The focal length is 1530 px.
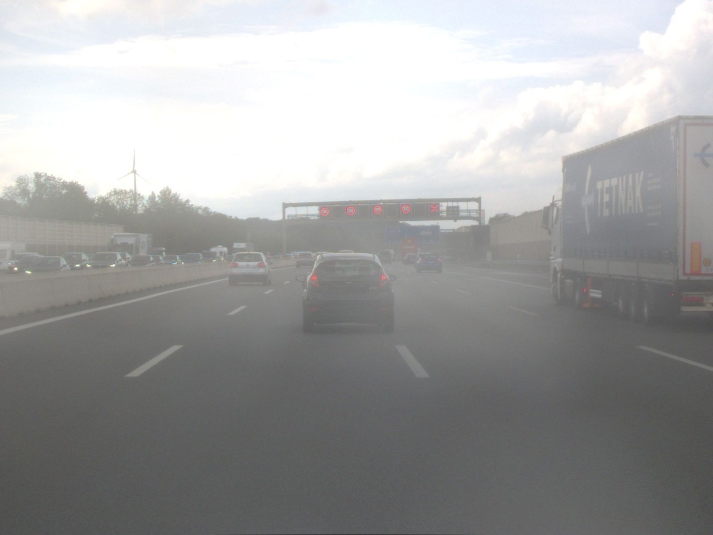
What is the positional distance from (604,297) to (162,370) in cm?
2038

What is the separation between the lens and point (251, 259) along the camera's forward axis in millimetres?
65147

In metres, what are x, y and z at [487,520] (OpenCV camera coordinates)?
(0.73, 1.41, 8.57)

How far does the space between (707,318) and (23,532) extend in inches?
911

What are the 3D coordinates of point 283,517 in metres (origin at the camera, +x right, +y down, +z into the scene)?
(-0.42, 1.41, 8.70)

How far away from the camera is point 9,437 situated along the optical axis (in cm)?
1240

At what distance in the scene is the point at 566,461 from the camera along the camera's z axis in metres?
11.2

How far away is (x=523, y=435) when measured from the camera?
12.6 meters

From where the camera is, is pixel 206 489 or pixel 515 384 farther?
pixel 515 384

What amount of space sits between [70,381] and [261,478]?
26.2ft

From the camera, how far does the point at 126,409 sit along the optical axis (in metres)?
14.4

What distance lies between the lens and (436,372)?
1907 centimetres

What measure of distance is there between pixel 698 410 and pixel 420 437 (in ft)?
10.9

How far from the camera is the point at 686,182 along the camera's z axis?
1121 inches

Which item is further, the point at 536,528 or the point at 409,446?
the point at 409,446

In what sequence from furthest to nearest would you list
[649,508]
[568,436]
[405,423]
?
[405,423]
[568,436]
[649,508]

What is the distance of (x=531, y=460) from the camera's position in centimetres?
1100

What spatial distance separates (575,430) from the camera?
12.8 metres

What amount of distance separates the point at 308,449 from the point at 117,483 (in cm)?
205

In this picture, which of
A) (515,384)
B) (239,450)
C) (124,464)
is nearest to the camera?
(124,464)

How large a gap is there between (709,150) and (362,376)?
11136 millimetres

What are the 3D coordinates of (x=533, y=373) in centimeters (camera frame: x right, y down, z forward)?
(219, 130, 1894)

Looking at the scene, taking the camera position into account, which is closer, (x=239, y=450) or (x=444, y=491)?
(x=444, y=491)
